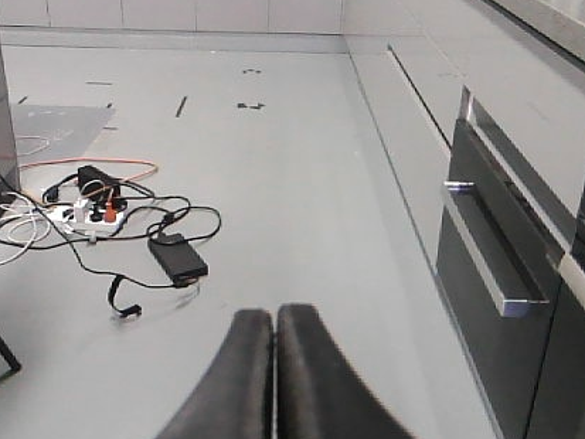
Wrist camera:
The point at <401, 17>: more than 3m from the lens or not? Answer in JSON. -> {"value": false}
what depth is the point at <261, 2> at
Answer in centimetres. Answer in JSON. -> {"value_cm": 369.5}
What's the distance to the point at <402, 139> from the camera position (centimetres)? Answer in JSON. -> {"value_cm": 217.3}
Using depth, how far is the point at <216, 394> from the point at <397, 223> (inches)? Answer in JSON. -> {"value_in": 81.4}
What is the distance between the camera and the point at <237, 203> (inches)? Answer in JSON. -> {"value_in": 87.2}
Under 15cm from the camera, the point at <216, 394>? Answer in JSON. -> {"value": true}
